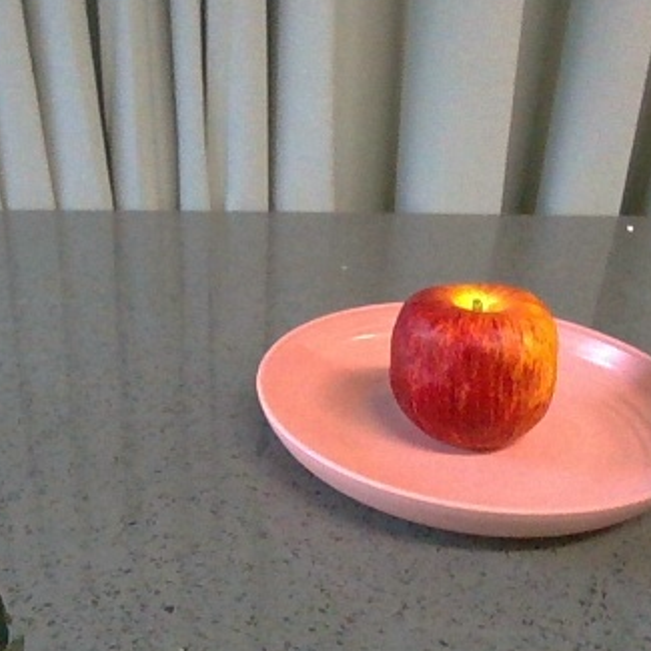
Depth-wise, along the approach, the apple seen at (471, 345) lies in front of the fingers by 0.212 m.
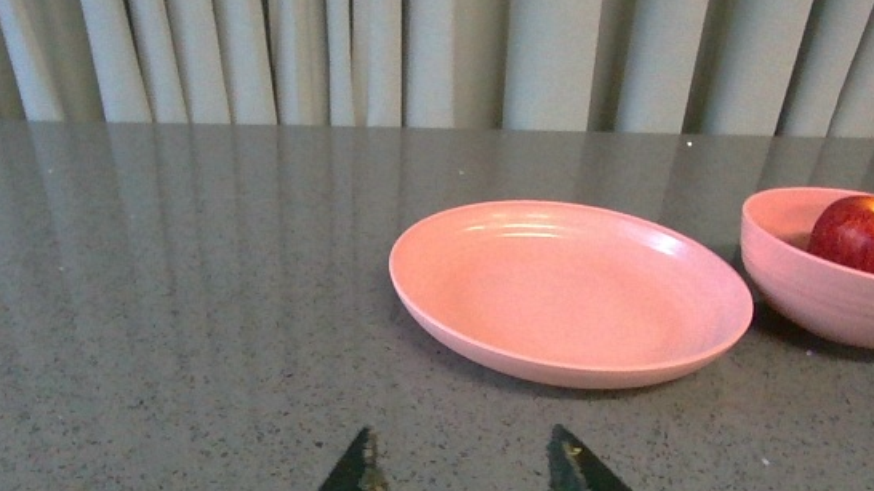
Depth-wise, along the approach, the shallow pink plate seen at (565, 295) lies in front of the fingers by 0.248 m.
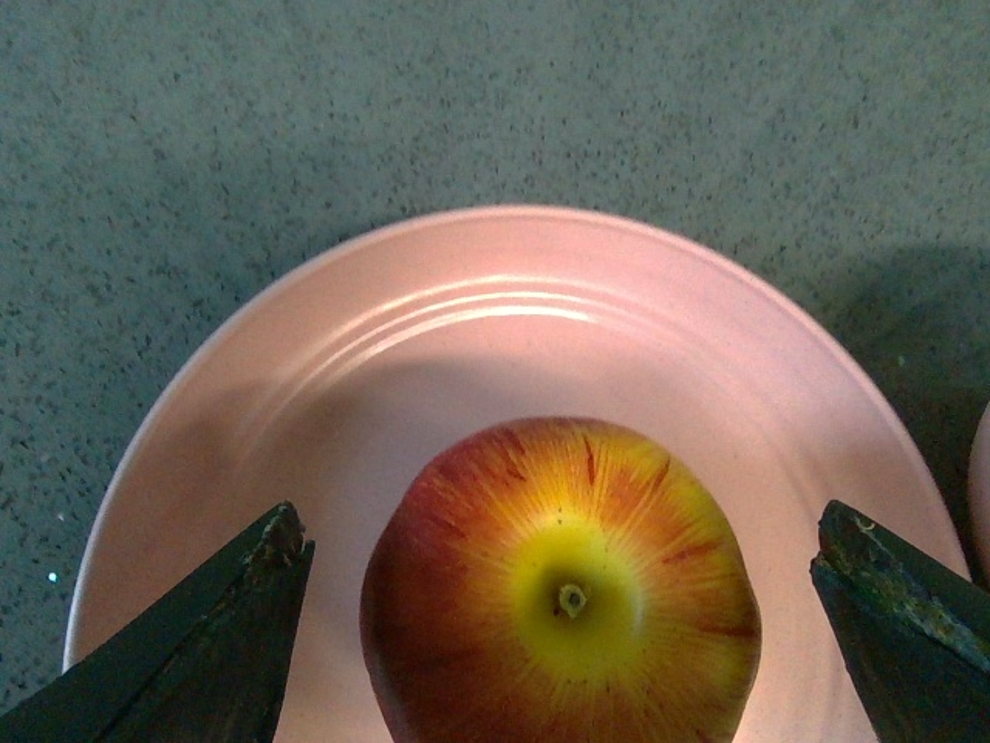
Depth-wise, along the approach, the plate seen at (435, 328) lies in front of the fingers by 0.082 m.
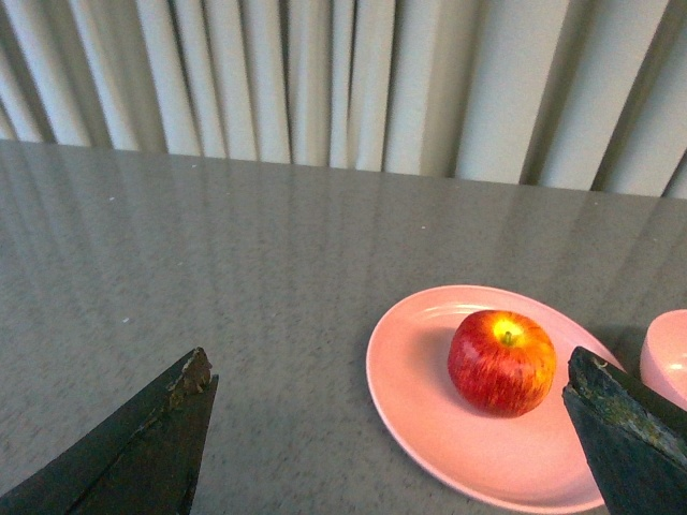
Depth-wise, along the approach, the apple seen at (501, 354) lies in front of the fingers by 0.131 m.
